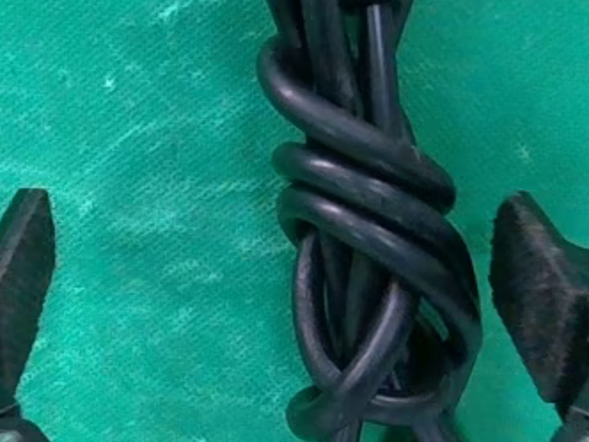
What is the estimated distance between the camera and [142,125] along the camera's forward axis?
0.180 m

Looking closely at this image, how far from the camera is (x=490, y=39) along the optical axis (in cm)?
18.2

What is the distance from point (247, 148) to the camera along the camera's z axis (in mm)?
182

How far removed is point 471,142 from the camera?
18.6 centimetres

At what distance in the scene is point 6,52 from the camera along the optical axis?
0.574 feet
